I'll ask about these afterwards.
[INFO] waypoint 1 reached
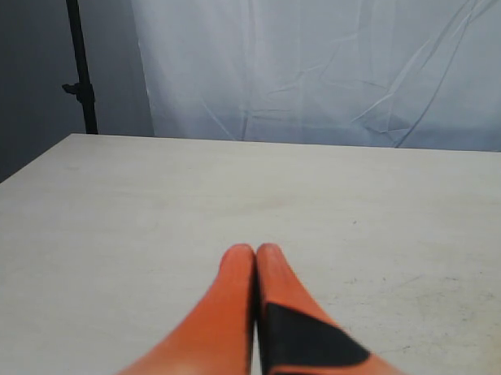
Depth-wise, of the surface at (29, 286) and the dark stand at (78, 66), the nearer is the surface at (29, 286).
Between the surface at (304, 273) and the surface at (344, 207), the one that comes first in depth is the surface at (304, 273).
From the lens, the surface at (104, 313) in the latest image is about 36.3 centimeters away.
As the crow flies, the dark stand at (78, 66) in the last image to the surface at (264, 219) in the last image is 47.1 centimeters.
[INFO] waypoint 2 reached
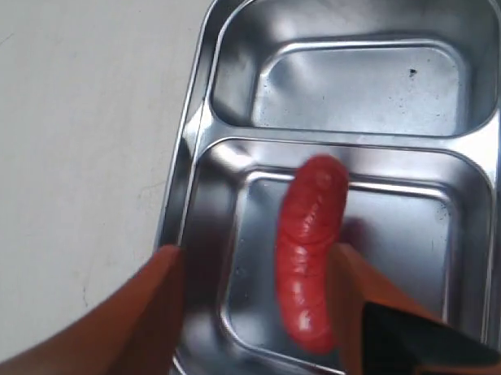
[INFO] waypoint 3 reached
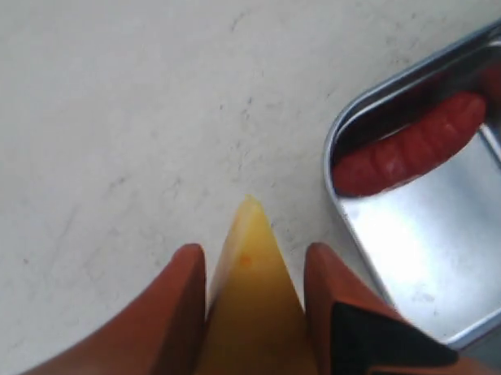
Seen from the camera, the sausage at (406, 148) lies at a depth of 21.2 centimeters.
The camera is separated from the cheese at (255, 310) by 11.0 centimeters.
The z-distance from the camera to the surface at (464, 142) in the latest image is 21.8 centimeters.
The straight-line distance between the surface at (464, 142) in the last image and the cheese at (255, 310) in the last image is 16.8 centimeters.
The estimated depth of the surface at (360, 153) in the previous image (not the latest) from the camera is 19.4 centimeters.
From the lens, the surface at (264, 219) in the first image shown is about 48.5 centimeters away.
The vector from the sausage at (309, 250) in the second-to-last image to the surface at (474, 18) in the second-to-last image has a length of 14.0 centimeters.
